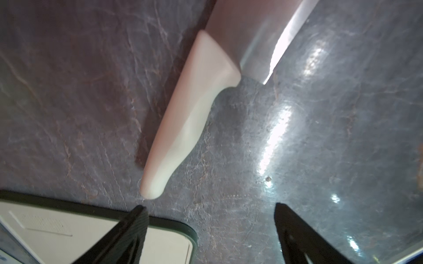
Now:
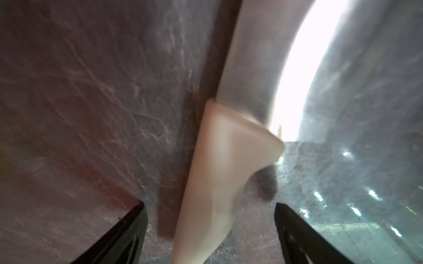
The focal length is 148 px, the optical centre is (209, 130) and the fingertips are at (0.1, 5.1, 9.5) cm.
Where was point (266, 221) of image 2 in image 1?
[240, 178]
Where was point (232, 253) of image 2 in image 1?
[207, 211]
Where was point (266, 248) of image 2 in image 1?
[236, 214]
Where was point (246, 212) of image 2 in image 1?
[227, 163]
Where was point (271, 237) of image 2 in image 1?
[242, 199]
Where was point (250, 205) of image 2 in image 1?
[231, 157]
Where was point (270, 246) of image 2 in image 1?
[240, 211]
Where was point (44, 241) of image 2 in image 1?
[65, 152]
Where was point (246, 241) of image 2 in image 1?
[222, 198]
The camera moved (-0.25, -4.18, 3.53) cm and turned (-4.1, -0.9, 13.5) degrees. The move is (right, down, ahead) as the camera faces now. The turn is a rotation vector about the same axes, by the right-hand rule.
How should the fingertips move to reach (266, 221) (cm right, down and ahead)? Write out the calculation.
Same point in image 1: (240, 178)
Lens distortion: small
Corrected for the turn = (240, 178) rotated by (4.1, 0.9, -13.5) degrees = (251, 158)
Shift in y = 158 - 221 = -63 px
Pixels from centre = 158 - 130 = 28 px
Depth = (focal length × move down - pixels from centre × move ahead) / shift = (148 × (-4.18) - 28 × 3.53) / (-63) = (-618.64 - 98.84) / (-63) = -717.48 / (-63) = 11.4 cm
Right of the camera ≈ 4.4 cm
Down from the camera ≈ 6.5 cm
Offset = (right, down, depth) - fingertips = (4.4, 6.5, 11.4) - (0.1, 5.1, 9.5) = (4.3, 1.4, 1.9) cm
Would closing now pinch that exact spot? no
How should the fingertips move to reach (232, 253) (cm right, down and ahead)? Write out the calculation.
Same point in image 1: (207, 211)
Lens distortion: small
Corrected for the turn = (207, 211) rotated by (4.1, 0.9, -13.5) degrees = (226, 196)
Shift in y = 196 - 253 = -57 px
Pixels from centre = 196 - 130 = 66 px
Depth = (focal length × move down - pixels from centre × move ahead) / shift = (148 × (-4.18) - 66 × 3.53) / (-57) = (-618.64 - 232.98) / (-57) = -851.62 / (-57) = 14.9 cm
Right of the camera ≈ 2.3 cm
Down from the camera ≈ 11.6 cm
Offset = (right, down, depth) - fingertips = (2.3, 11.6, 14.9) - (0.1, 5.1, 9.5) = (2.2, 6.5, 5.4) cm
Would closing now pinch that exact spot? no
